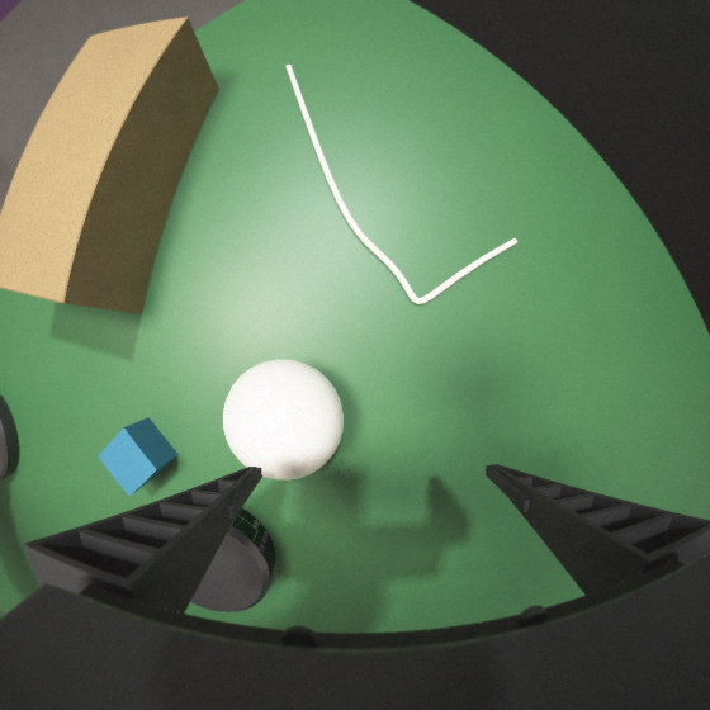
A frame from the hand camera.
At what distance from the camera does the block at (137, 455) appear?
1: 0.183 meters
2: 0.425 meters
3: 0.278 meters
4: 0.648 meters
1
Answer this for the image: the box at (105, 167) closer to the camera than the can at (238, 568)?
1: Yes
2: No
1
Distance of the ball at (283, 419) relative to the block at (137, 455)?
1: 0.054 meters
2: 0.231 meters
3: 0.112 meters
3
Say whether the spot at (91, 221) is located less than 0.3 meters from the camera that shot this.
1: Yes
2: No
1
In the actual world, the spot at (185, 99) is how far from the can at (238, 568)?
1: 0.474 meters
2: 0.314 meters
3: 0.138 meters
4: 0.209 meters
2
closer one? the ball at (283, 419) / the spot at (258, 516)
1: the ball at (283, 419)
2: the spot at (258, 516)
1
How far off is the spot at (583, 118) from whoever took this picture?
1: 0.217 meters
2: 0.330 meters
2
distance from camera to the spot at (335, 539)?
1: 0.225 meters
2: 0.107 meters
1
